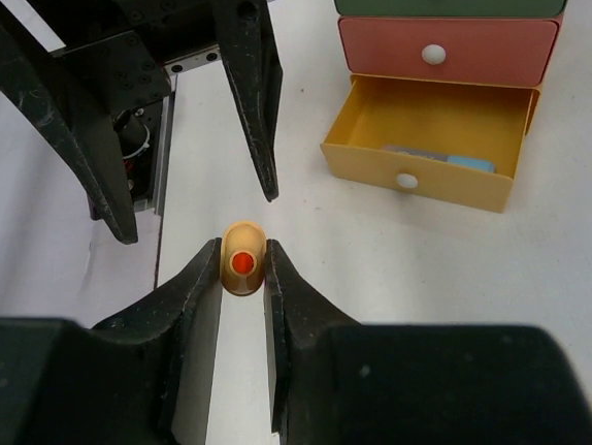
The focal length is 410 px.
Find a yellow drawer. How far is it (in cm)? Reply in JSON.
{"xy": [479, 122], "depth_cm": 44.8}
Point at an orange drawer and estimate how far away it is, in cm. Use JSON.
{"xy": [458, 50], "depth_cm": 36.6}
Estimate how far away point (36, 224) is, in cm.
61.5
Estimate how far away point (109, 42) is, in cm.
18.4
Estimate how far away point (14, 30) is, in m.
0.15
